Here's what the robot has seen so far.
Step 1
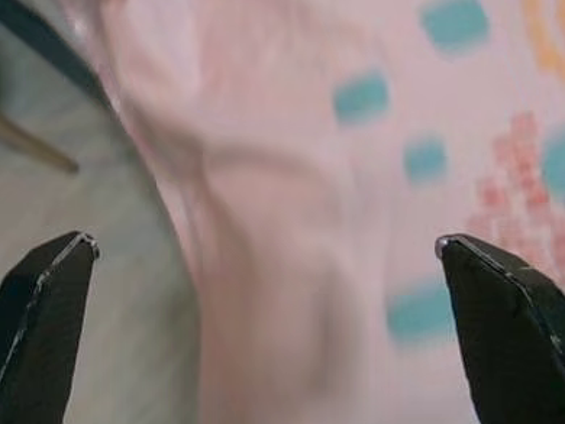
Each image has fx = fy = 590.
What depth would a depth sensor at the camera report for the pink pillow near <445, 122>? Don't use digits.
twenty-seven centimetres
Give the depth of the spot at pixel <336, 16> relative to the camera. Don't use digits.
thirty centimetres
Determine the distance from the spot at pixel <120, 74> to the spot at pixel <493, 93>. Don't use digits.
eighteen centimetres
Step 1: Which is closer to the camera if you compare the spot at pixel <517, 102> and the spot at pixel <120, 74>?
the spot at pixel <517, 102>
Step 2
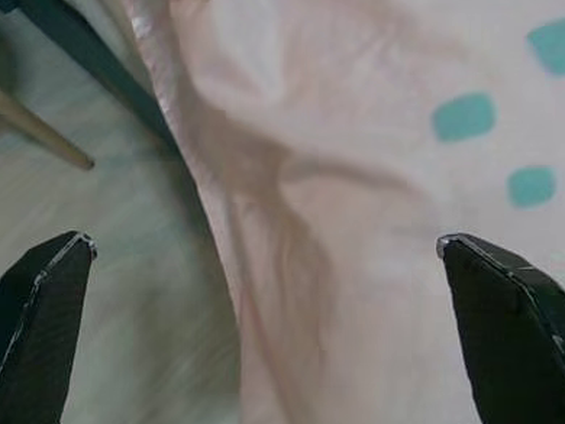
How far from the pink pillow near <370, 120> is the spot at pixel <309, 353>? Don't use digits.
eleven centimetres
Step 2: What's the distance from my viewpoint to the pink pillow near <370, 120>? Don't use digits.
twenty-nine centimetres
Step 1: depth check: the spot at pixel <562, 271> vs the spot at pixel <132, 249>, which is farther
the spot at pixel <132, 249>
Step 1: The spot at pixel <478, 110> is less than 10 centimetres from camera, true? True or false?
false
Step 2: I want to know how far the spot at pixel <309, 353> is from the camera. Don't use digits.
twenty-nine centimetres
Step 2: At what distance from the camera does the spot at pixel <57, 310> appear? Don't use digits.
nine centimetres
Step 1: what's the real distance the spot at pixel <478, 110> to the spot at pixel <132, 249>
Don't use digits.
sixty-eight centimetres
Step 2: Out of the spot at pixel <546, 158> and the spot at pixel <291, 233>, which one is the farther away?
the spot at pixel <291, 233>
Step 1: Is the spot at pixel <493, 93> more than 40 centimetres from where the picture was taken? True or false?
false
